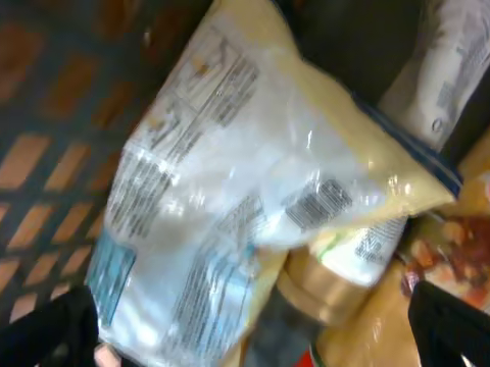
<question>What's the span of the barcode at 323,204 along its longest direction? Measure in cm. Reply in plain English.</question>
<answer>It measures roughly 2.5 centimetres.</answer>
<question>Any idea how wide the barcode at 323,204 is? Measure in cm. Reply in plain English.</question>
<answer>Approximately 1.5 centimetres.</answer>
